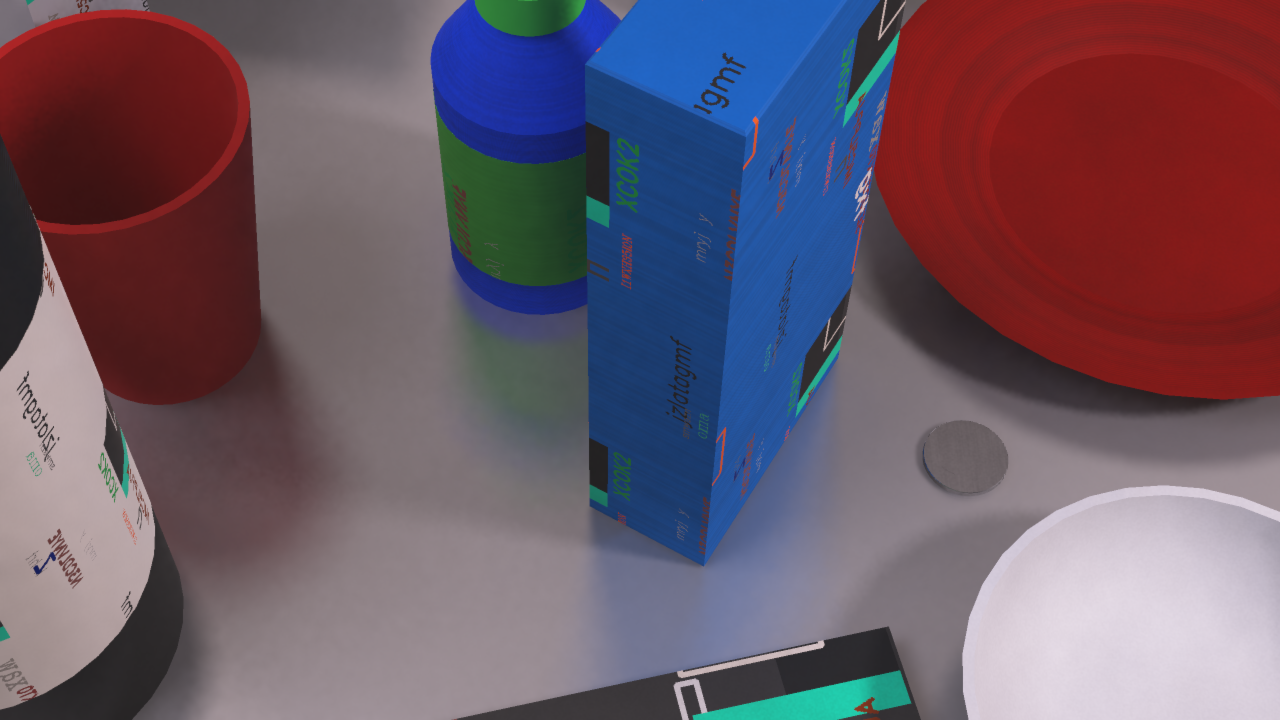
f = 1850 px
<question>Calculate the distance from the coin near (965, 458) to the box near (721, 241).</question>
<answer>17.0 cm</answer>
<question>Calculate the distance from the point at (976, 274) to the cup near (128, 153).</question>
<answer>25.5 cm</answer>
<question>Calculate the distance from the point at (649, 437) to the point at (67, 675).</question>
<answer>15.6 cm</answer>
<question>Calculate the distance from the point at (425, 249) to the point at (1139, 249).</question>
<answer>22.5 cm</answer>
<question>Calculate the distance from the point at (150, 132) to the point at (810, 37).</question>
<answer>23.3 cm</answer>
<question>How far is the point at (976, 274) from where the picture was taken?</question>
<answer>56.2 cm</answer>
